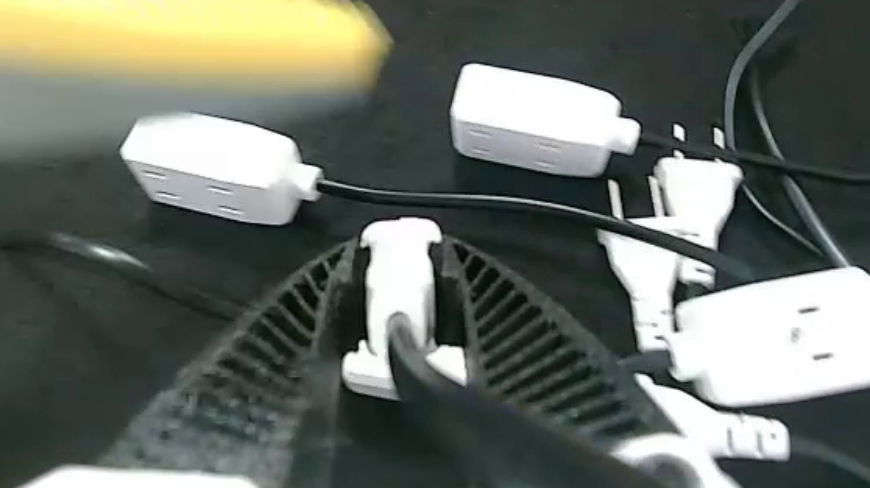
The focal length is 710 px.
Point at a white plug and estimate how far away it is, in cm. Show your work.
Position in the image: (551, 125)
Endpoints: (451, 104), (636, 142)
Size in the image = sqrt((636 - 451)^2 + (142 - 104)^2) = 189 px
Real size: about 5.7 cm
Depth = focal length * real size / size in the image = 710 * 5.7 / 189 = 21.4 cm
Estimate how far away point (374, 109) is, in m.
0.244
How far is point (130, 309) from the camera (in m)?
0.210
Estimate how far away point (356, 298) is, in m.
0.124
